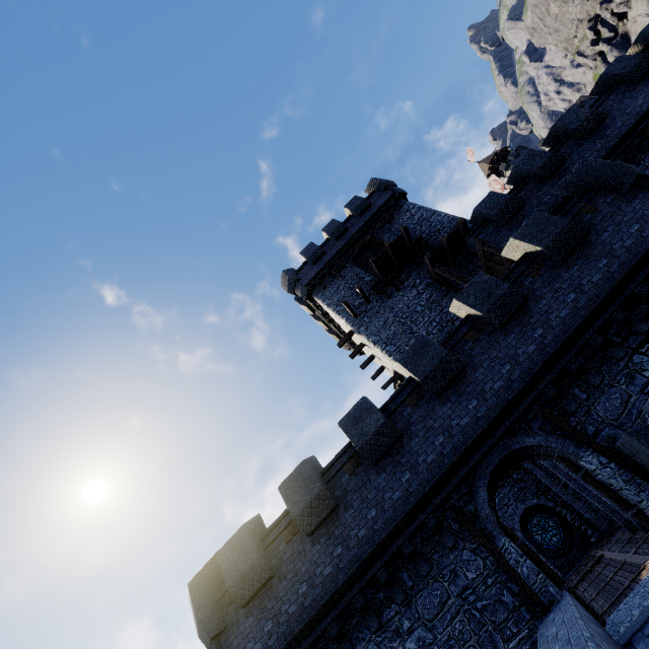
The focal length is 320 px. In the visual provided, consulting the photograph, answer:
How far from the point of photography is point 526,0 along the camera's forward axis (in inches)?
3118

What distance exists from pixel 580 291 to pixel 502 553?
25.6 feet

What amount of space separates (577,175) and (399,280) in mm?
9910

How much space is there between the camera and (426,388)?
10852 mm

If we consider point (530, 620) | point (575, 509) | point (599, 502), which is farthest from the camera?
point (575, 509)

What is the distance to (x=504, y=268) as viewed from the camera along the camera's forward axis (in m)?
15.8

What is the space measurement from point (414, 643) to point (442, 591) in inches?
55.2

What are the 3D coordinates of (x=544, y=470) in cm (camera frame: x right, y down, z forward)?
(1546, 1024, 2284)

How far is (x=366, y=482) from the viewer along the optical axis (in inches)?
406

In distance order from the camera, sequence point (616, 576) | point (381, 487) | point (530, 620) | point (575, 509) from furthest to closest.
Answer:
point (575, 509) > point (616, 576) > point (381, 487) > point (530, 620)

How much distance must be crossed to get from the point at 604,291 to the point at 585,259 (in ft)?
4.47

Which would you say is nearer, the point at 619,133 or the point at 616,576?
the point at 616,576

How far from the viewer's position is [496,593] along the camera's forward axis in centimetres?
796

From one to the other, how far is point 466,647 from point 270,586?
18.6 ft

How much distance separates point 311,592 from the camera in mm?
9516

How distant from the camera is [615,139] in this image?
15180 millimetres

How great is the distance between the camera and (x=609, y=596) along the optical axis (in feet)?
31.8

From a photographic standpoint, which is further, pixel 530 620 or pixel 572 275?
pixel 572 275

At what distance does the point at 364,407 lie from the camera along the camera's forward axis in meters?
11.0

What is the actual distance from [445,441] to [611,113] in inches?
730

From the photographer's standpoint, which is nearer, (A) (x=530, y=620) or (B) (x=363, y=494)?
(A) (x=530, y=620)

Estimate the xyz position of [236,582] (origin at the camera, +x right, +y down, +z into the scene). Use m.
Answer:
(-2.77, 8.15, 10.25)

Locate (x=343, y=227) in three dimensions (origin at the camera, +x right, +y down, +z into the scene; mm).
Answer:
(1413, -7293, 24438)
